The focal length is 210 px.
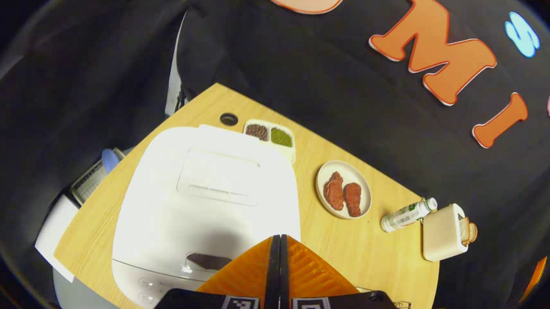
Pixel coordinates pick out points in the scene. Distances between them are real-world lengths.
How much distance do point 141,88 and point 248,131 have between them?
0.649m

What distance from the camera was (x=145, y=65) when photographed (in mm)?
671

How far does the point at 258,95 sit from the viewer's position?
790mm

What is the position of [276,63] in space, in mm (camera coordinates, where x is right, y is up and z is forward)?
(2, 367, 662)

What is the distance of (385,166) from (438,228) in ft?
1.197

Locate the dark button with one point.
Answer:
(209, 261)

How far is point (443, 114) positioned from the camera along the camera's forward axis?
1.585 feet

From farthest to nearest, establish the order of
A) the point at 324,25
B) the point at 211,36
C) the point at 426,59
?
the point at 211,36, the point at 324,25, the point at 426,59

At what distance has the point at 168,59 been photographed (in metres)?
0.792

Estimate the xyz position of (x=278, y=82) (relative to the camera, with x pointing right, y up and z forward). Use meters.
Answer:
(0.013, 0.300, 0.711)

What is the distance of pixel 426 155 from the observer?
1.952ft

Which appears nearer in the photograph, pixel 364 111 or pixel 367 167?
pixel 364 111

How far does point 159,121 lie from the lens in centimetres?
118.9

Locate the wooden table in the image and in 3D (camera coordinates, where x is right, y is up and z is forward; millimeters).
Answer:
(366,249), at (262, -314, 490)

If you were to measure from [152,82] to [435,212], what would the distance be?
1.419 meters

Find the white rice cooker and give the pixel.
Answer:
[205,205]

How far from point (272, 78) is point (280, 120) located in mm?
189

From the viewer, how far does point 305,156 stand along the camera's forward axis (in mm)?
627

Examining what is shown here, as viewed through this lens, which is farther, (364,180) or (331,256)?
(364,180)

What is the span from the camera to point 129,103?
2.477 feet
